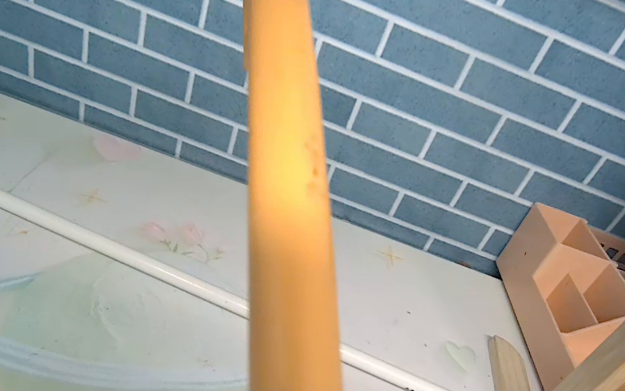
From the lens, the point at (96, 190) is about 472 millimeters away.
From the lens, the point at (400, 357) is about 440 millimeters away.
From the lens, the point at (10, 123) is about 509 millimeters away.
From the lens, the point at (445, 53) is about 522 millimeters away.
From the lens, the point at (525, 380) is about 459 millimeters away.
From the lens, the point at (473, 170) is about 582 millimeters away.
In this image, the depth of the point at (509, 237) is roughly 623 millimeters.
Straight-line distance, the point at (400, 357) to the point at (525, 380): 128 millimeters.
